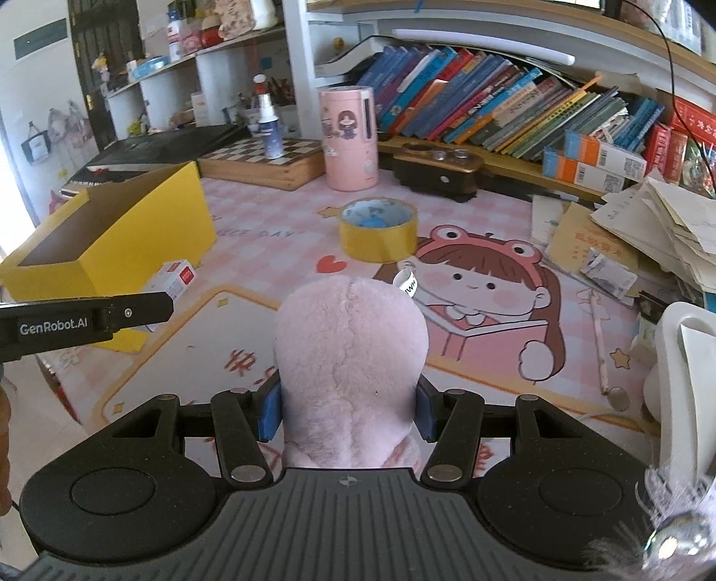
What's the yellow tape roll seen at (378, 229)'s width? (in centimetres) 8.6 centimetres wide.
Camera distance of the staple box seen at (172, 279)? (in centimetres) It's roughly 19.9 centimetres from the lens.
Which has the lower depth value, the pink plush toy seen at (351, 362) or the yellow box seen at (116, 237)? The pink plush toy is nearer.
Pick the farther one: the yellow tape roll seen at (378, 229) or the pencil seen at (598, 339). It's the yellow tape roll.
